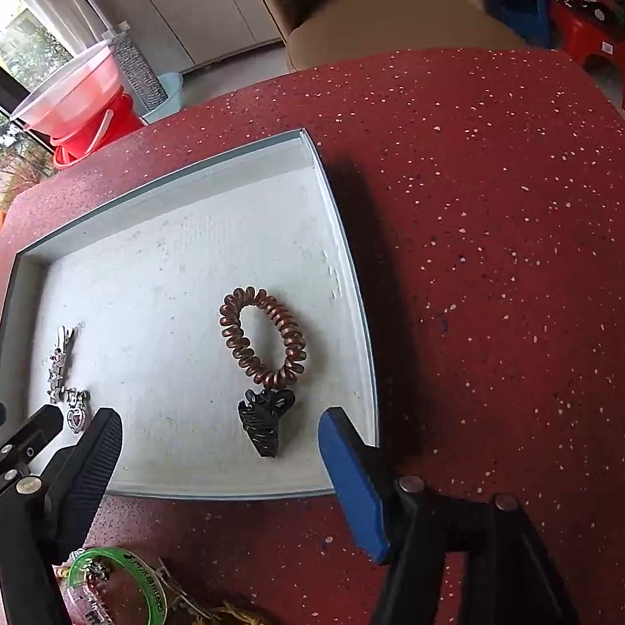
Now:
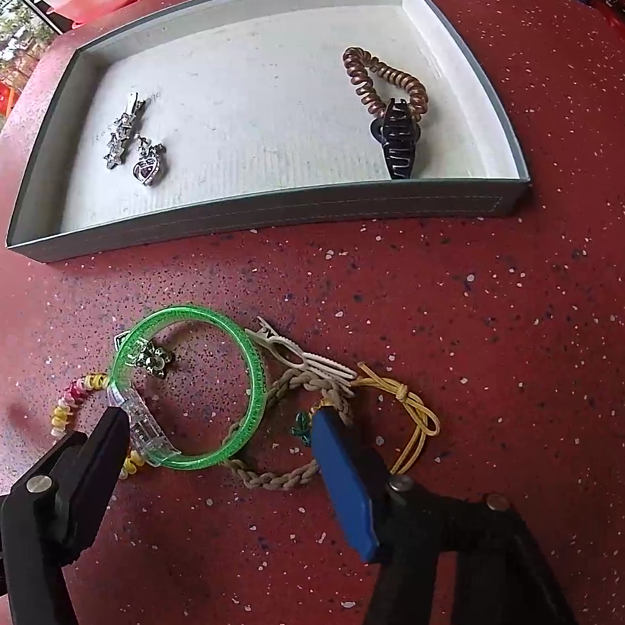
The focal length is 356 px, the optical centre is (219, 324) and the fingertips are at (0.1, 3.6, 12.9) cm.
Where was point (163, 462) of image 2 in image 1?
out of view
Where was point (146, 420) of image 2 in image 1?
[96, 608]
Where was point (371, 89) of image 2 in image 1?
[247, 351]
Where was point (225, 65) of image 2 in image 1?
[135, 294]
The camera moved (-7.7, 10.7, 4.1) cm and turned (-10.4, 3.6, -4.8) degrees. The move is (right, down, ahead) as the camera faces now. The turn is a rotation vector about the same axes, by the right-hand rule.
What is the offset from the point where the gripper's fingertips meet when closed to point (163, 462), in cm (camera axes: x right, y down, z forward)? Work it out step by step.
Same point in image 1: out of view, so can't triangulate
Depth ≈ 15.0 cm
Right of the camera ≈ -2.5 cm
Down from the camera ≈ 6.2 cm
Offset = (right, down, depth) − fingertips = (-2.5, 6.2, 15.0) − (0.1, 3.6, 12.9) = (-2.6, 2.6, 2.1) cm
Is that point where the fingertips would close? no
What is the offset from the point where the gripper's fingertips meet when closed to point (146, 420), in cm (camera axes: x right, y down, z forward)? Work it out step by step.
Same point in image 1: (96, 608)
Lens distortion: too large to triangulate
Depth ≈ 16.3 cm
Right of the camera ≈ -3.4 cm
Down from the camera ≈ 4.6 cm
Offset = (right, down, depth) − fingertips = (-3.4, 4.6, 16.3) − (0.1, 3.6, 12.9) = (-3.5, 1.0, 3.4) cm
Is that point where the fingertips would close? no
